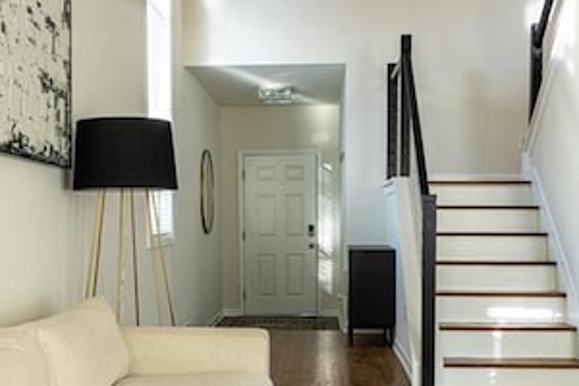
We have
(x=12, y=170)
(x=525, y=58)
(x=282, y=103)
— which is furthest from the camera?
(x=282, y=103)

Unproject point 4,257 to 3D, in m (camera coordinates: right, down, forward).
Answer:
(-1.07, 0.24, 2.86)

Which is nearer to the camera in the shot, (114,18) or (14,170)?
(14,170)

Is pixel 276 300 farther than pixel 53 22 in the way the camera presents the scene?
Yes

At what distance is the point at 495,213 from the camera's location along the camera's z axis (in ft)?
18.4

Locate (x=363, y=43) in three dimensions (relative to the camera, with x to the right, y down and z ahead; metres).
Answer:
(0.65, -1.31, 7.04)

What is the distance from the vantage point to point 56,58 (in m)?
3.37

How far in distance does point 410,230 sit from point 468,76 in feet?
8.21

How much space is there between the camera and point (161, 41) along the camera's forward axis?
603 centimetres

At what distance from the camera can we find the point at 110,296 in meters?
4.32

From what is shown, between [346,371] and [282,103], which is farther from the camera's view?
[282,103]

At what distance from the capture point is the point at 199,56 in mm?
6890

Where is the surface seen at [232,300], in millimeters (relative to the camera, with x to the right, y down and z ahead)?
(-655, 1230, 8769)

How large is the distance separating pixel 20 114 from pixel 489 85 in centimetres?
507

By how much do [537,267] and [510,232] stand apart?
0.51 meters

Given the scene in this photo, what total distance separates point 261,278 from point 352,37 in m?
3.07

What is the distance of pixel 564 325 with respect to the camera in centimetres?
476

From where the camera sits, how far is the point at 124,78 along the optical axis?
4.64 metres

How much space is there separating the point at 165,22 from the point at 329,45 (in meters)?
1.57

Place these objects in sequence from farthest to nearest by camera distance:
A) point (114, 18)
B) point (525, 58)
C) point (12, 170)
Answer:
point (525, 58) → point (114, 18) → point (12, 170)

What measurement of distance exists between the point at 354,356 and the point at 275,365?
728 mm

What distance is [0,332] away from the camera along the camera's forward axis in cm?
227

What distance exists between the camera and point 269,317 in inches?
336
